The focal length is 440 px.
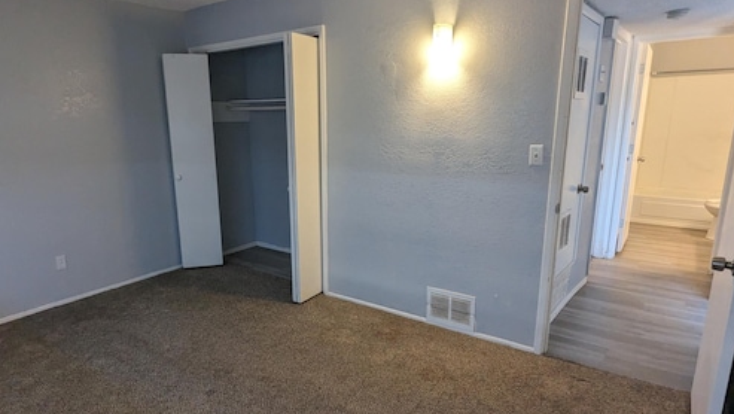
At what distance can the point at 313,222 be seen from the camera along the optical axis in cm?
347

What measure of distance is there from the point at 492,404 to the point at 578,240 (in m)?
1.96

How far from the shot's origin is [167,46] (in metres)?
3.94

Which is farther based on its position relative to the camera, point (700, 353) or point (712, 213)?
point (712, 213)

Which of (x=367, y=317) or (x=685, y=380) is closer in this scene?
(x=685, y=380)

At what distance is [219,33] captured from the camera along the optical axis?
3826 millimetres

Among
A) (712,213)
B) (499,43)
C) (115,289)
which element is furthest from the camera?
(712,213)

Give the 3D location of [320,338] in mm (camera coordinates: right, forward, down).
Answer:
(-310, 2889, 872)

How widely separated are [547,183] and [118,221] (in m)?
3.36

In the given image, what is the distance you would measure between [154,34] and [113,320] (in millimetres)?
2451

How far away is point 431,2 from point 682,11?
1925 millimetres

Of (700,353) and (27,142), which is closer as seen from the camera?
(700,353)

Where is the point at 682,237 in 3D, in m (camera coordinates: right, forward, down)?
(3.83, 5.73, 0.38)

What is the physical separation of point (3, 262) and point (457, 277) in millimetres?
3210

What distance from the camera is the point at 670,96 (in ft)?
20.7

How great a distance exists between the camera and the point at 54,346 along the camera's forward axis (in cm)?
271

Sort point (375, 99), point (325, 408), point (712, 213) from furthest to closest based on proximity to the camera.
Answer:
point (712, 213), point (375, 99), point (325, 408)

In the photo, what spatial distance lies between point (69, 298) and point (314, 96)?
255cm

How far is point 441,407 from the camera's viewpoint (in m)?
2.23

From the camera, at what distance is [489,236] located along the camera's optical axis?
9.28ft

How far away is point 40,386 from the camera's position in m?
2.28

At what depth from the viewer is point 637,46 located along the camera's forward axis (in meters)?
4.52

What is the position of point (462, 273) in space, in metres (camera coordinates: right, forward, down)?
(0.62, 2.96, 0.44)
